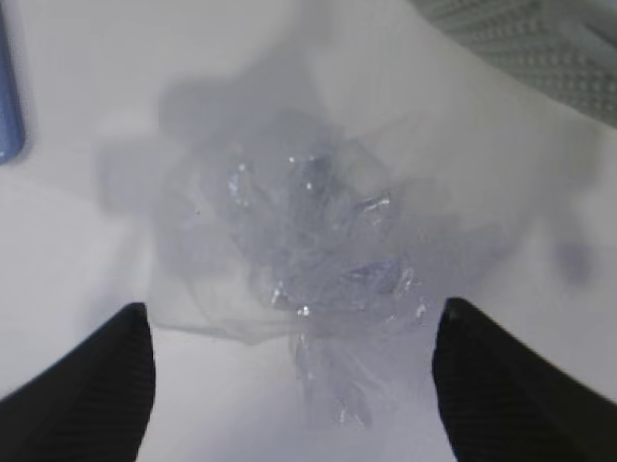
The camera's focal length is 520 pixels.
[INFO] sensor-to-point <471, 186> distance: 6.7 in
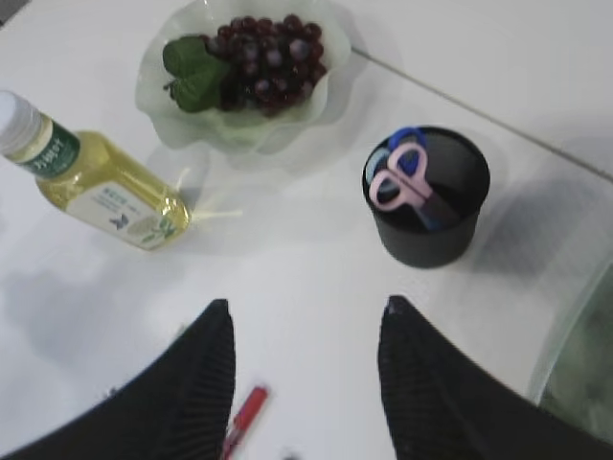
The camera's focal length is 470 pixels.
[INFO] sensor-to-pen holder @ <431, 246> distance: 13.0 in
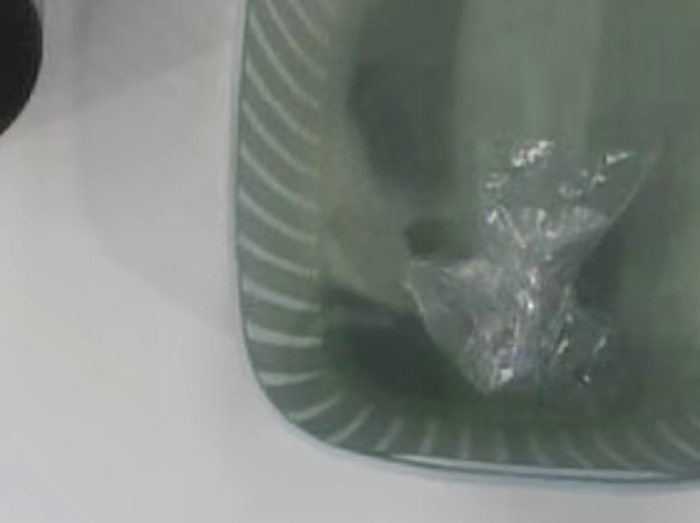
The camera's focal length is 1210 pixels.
[INFO] sensor-to-crumpled plastic sheet @ <522, 266> distance: 13.5 in
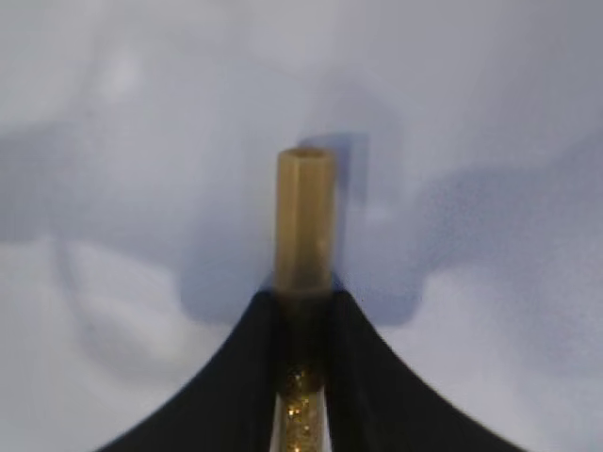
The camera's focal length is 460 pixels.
[INFO] sensor-to-tube @ <304, 212> distance: 3.9 in
